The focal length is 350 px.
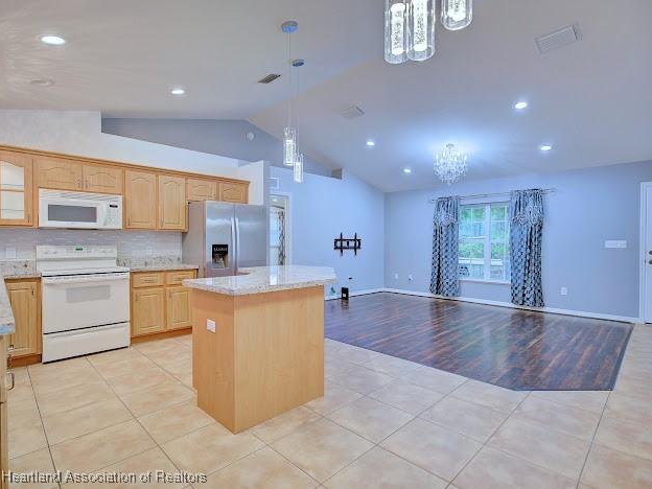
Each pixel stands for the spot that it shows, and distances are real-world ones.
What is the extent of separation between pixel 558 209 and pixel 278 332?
5.65 metres

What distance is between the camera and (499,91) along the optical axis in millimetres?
4176

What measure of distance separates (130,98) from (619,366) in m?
5.83

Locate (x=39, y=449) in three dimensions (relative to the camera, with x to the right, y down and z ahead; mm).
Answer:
(-1694, 1212, 2075)

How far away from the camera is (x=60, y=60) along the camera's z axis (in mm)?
2705

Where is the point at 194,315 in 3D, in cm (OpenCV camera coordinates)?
(-99, 53, 264)

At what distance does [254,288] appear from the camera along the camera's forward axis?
2208 mm

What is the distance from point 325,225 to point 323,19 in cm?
460

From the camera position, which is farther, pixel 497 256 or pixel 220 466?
pixel 497 256

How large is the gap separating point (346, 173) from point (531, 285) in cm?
413

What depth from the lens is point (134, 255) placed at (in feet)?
14.9

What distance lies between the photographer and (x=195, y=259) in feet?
15.1

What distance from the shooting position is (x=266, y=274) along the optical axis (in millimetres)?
2909

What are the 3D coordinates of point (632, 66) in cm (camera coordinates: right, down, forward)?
(305, -177, 350)

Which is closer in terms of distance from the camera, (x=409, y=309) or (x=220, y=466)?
(x=220, y=466)

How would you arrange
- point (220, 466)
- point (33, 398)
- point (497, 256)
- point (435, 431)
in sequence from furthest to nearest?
point (497, 256) → point (33, 398) → point (435, 431) → point (220, 466)

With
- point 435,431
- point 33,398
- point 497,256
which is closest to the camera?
point 435,431

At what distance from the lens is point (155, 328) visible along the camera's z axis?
4227 millimetres

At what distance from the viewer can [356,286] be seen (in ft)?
25.8

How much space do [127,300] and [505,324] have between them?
5092 mm

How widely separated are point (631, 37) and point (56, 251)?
238 inches

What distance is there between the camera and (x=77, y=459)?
199 centimetres
